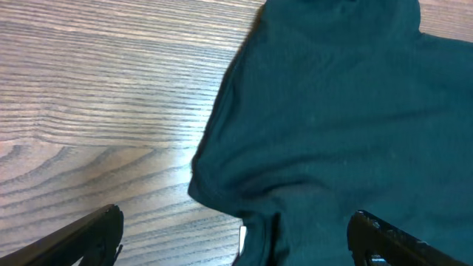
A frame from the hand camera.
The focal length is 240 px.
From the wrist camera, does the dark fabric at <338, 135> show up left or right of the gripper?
Right, no doubt.

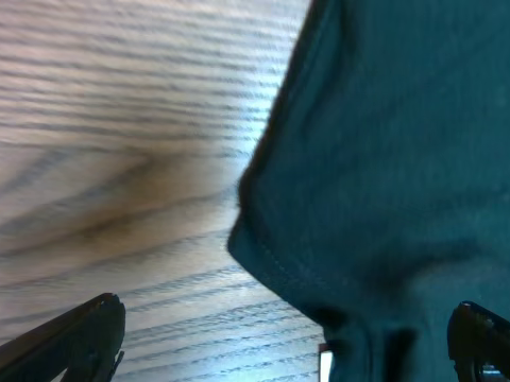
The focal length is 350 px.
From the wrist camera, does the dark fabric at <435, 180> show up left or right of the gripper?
Right, no doubt.

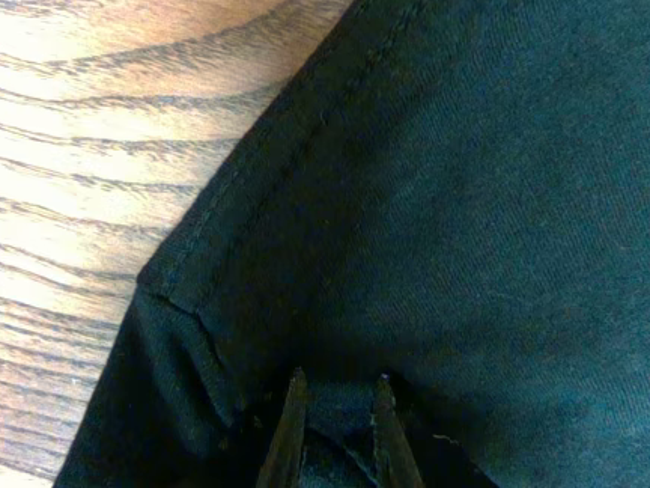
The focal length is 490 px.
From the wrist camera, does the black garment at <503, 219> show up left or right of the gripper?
Right, no doubt.

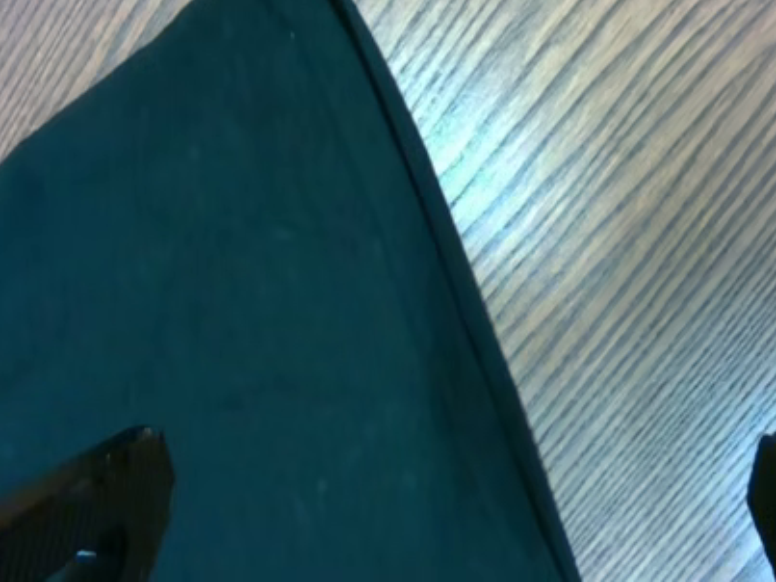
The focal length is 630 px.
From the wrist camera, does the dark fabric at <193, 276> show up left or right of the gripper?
Left, no doubt.

